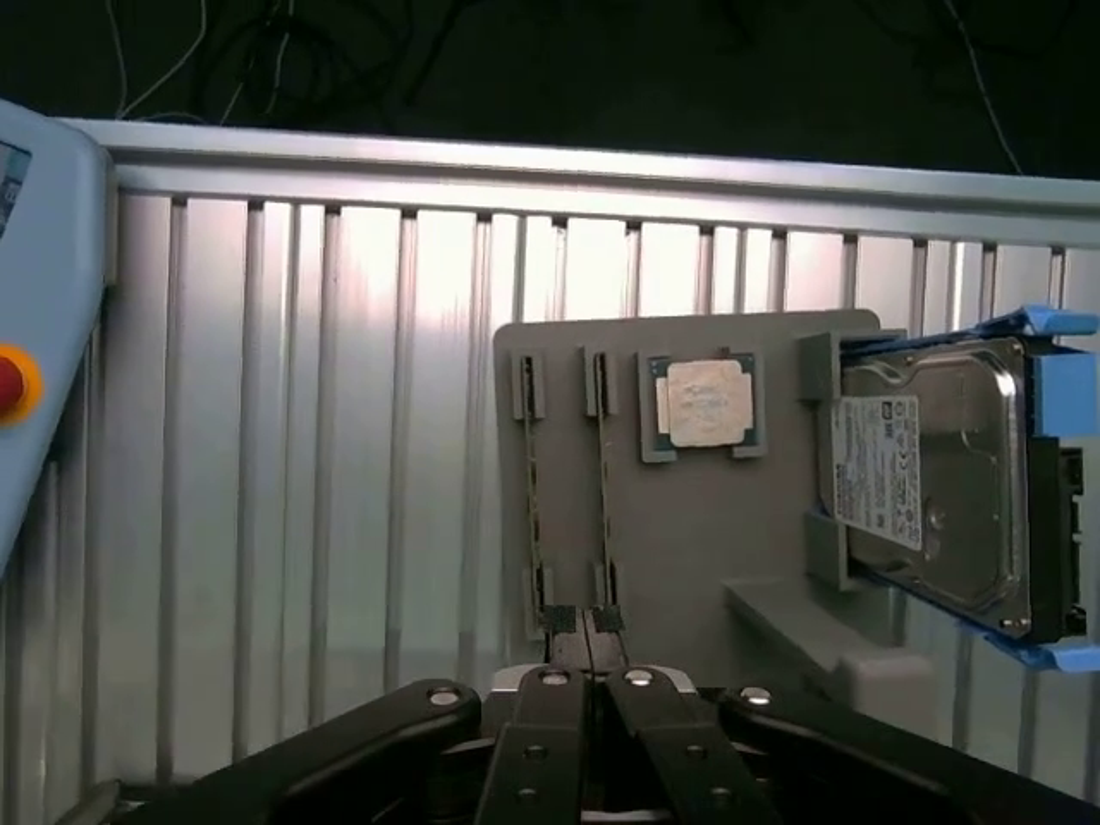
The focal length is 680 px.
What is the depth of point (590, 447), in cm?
35.5
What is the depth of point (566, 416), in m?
0.355
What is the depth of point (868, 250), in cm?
36.8
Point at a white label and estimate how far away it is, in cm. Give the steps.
Position in the image: (877, 430)
Edges: (875, 398), (878, 535)
Size in pixels = √((878 − 875)² + (535 − 398)²) = 137 px
True size ≈ 6.1 cm
Distance from the camera = focal length × true size ÷ size in pixels = 680 × 6.1 ÷ 137 = 30.3 cm
